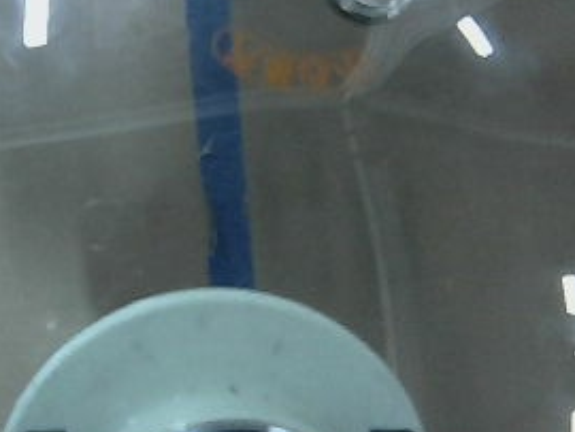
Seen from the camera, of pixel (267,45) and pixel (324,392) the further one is pixel (267,45).
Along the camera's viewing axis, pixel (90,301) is 22.8 centimeters out.
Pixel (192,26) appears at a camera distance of 21.8 centimeters.
